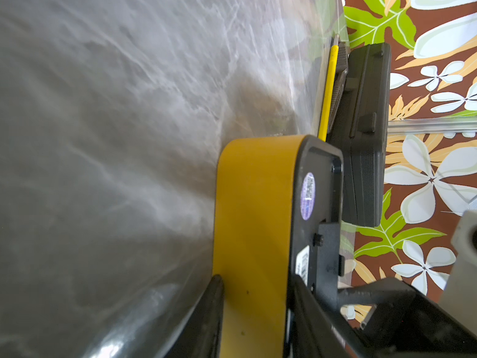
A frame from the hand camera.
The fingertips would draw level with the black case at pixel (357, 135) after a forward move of 174 millimeters.
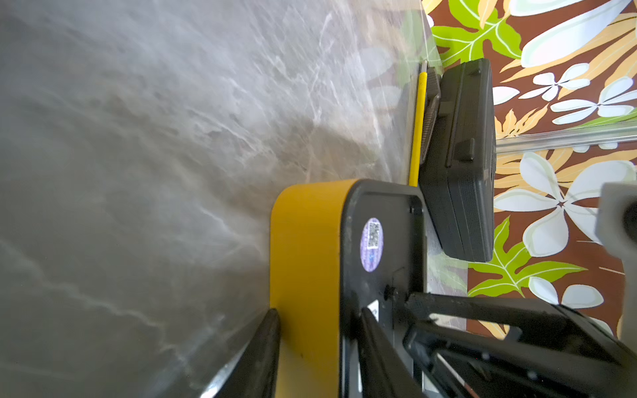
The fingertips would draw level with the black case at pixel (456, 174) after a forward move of 163 millimeters.
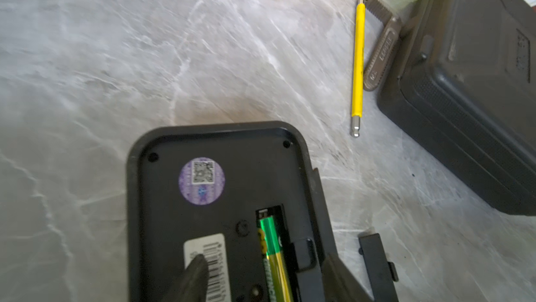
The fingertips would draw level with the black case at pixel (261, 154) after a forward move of 51 millimeters.
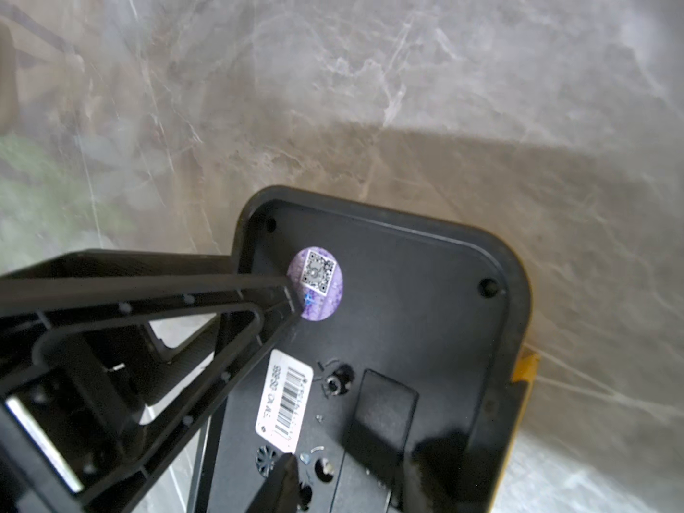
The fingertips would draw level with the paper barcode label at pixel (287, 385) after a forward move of 26 millimeters.
